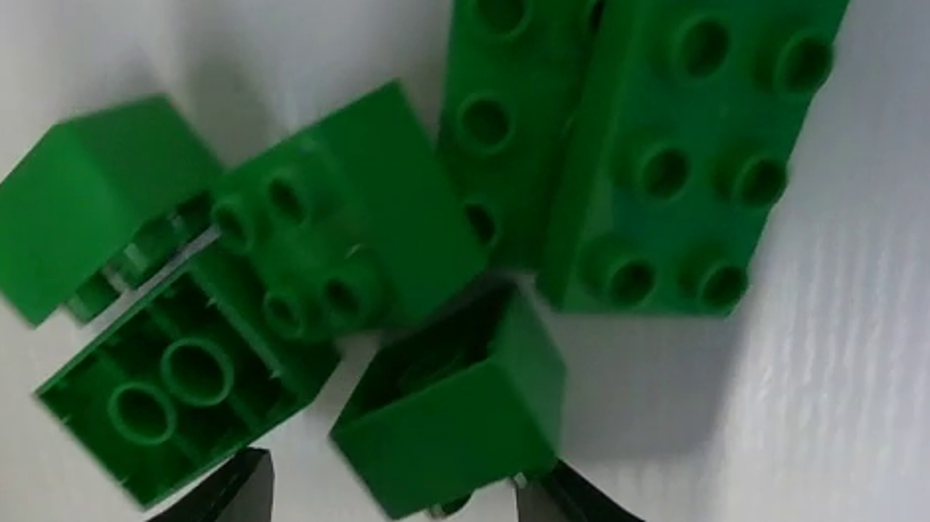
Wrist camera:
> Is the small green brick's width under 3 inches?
yes
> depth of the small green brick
4.7 inches
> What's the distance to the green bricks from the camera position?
3.9 inches
